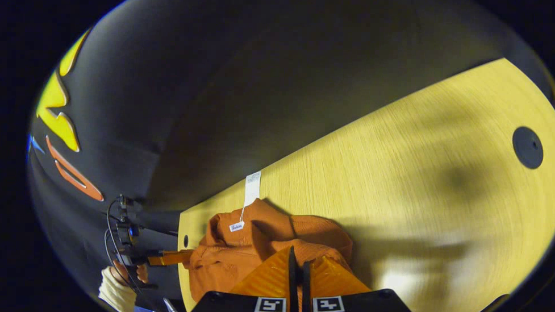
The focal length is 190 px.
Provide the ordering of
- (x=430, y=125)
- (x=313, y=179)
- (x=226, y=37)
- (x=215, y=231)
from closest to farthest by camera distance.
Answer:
(x=226, y=37)
(x=430, y=125)
(x=313, y=179)
(x=215, y=231)

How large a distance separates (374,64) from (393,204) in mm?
178

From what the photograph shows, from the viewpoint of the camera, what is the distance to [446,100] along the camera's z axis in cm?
16.2

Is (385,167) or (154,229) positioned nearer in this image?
(385,167)

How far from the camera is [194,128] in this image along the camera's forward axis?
19.5cm

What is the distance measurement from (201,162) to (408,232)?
307 millimetres

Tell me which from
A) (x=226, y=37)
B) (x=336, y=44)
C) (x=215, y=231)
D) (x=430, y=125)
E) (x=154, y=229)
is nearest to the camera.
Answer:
(x=226, y=37)

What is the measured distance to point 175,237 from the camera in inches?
30.18

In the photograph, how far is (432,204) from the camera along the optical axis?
0.439 ft

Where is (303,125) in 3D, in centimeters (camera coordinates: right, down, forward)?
(3.5, -4.8, 24.8)

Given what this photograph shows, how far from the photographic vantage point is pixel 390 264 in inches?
5.22

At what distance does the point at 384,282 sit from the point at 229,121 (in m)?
0.272

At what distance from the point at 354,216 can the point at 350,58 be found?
201mm

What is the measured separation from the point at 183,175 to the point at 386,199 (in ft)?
1.065

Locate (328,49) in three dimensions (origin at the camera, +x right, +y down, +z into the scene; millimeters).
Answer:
(41, -108, 132)

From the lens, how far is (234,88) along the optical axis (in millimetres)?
158

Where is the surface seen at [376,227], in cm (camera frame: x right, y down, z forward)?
(11.0, 9.1, 16.8)

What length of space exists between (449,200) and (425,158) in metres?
0.066

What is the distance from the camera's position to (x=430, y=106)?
0.179 meters

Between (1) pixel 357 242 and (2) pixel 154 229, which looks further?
(2) pixel 154 229

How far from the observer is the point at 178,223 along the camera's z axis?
0.769 meters

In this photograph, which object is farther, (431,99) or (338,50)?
(431,99)

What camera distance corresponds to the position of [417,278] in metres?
0.101
